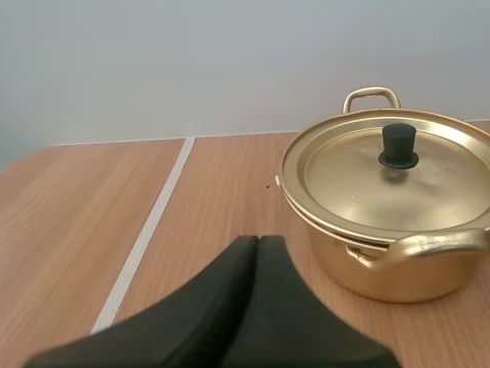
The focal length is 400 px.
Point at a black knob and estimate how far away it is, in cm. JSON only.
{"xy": [398, 155], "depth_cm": 27.2}
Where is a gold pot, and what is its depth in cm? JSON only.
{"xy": [404, 194], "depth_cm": 25.2}
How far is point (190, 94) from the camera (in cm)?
47.4
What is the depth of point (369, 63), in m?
0.455
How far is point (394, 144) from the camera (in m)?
0.268
